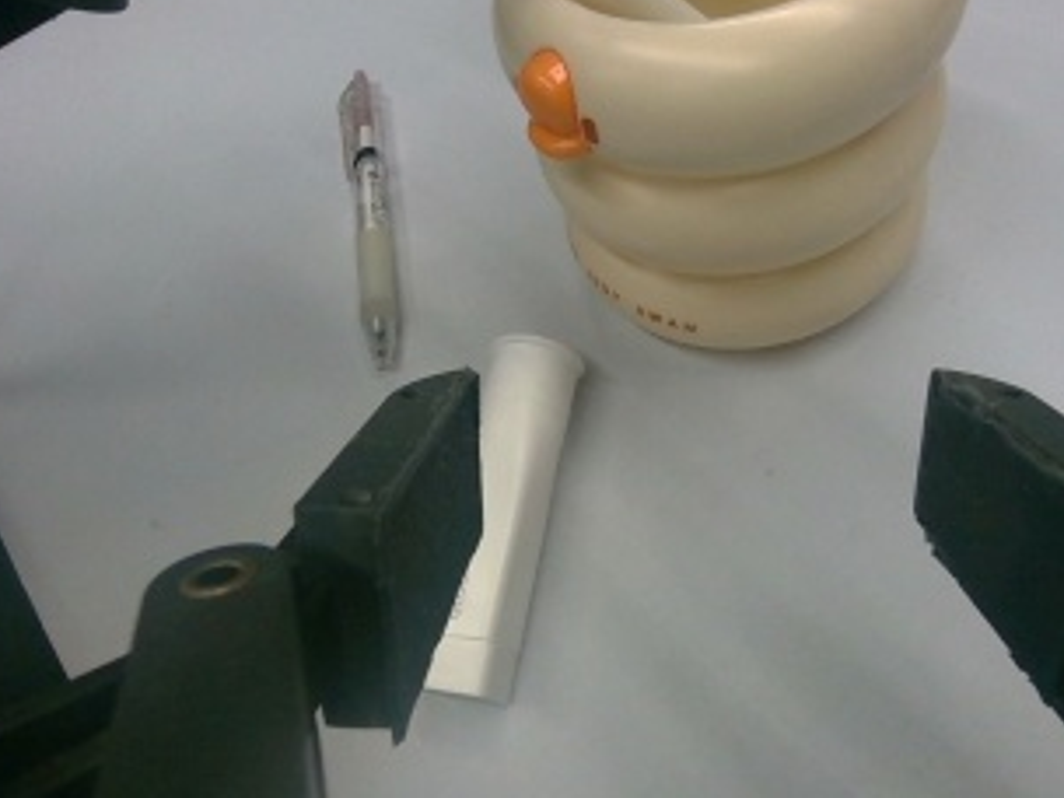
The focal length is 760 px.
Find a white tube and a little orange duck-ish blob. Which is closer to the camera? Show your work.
White tube: at (516, 498), depth ≈ 18.3 cm
Little orange duck-ish blob: at (558, 103), depth ≈ 14.8 cm
Comparison: 14.8 < 18.3
Answer: little orange duck-ish blob
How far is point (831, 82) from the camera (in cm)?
13.7
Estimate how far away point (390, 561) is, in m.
0.072
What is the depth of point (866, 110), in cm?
14.4
